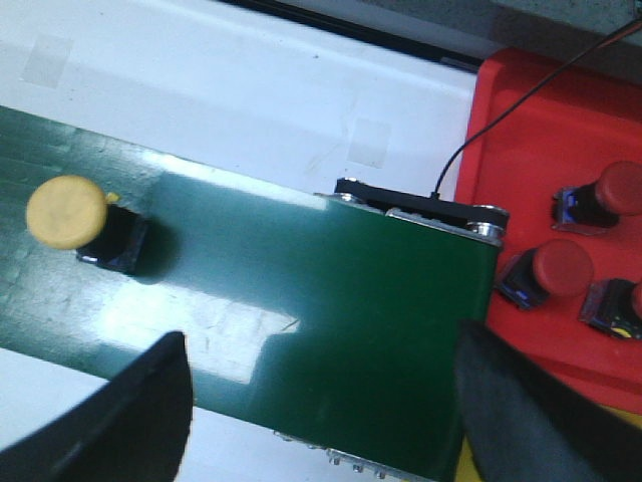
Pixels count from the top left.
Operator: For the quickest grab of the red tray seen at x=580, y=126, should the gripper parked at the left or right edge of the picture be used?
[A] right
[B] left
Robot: [A] right
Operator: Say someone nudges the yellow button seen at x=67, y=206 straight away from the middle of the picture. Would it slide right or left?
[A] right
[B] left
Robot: [B] left
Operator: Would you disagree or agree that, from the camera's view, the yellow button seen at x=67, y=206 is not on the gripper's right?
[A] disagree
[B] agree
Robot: [B] agree
